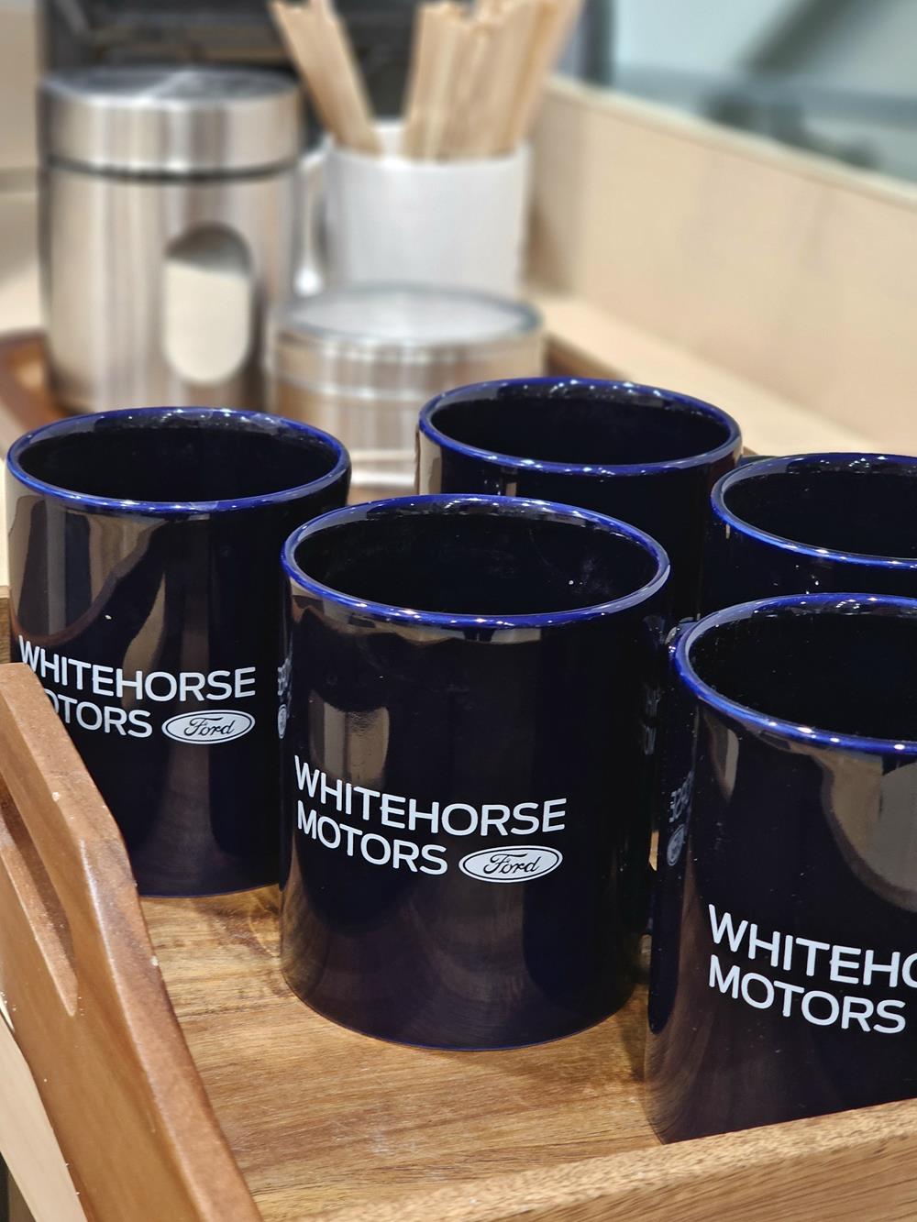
Prompt: What depth would a depth sensor at the camera report for the cobalt blue rim near (458,507)? Tell me briefly.
Response: Roughly 54.6 centimetres from the viewpoint.

Prompt: Please compare the white ceramic cup near (414,217) and the dark blue glossy mug near (468,765) and say which is nearer to the camera. Answer in a sentence.
Response: The dark blue glossy mug is nearer.

Prompt: Of pixel (689,34) and the stainless steel canister near (165,231), which one is farther from the camera? Answer in a sentence.
Response: I'd go with pixel (689,34).

Prompt: How much depth separates the ford logo oval near (512,863) from pixel (763,17)? Tell me briefly.
Response: 55.6 centimetres behind.

Prompt: Find the distance between pixel (173,587) and the camera. Tell me briefly.
Response: 54.7 centimetres.

